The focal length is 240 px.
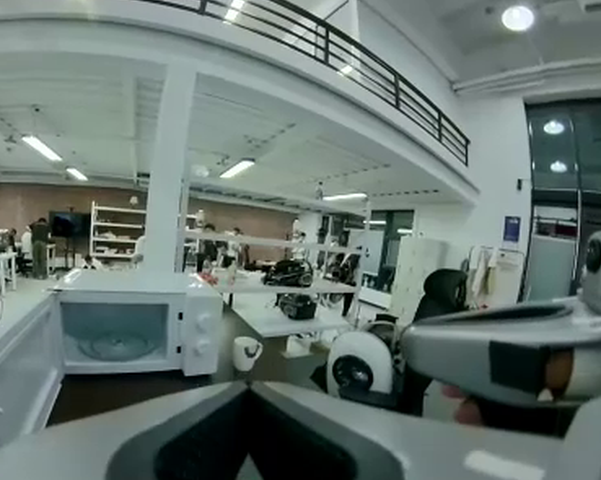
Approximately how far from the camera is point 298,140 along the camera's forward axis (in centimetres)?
289.1

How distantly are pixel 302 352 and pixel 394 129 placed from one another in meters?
2.688

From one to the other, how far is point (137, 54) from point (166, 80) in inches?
11.05

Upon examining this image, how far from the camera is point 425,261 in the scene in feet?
15.899

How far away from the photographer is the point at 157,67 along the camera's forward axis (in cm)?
135.4

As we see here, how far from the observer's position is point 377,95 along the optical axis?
2.850m

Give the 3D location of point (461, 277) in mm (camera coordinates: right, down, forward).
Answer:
(682, 141, 975)

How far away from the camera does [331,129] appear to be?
236.0 cm

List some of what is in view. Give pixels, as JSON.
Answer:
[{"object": "microwave", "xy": [124, 334]}]

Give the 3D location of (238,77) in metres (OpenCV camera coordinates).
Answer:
(-0.410, -1.228, 1.649)

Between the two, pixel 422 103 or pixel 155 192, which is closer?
pixel 155 192

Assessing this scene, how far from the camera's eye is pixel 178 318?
549mm

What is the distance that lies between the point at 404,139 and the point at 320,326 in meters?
2.347

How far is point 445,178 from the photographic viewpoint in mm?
3529

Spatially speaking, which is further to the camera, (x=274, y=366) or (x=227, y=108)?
(x=227, y=108)

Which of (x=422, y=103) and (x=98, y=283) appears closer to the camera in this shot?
(x=98, y=283)

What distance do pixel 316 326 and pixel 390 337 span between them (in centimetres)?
135.1

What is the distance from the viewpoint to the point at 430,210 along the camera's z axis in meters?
5.297
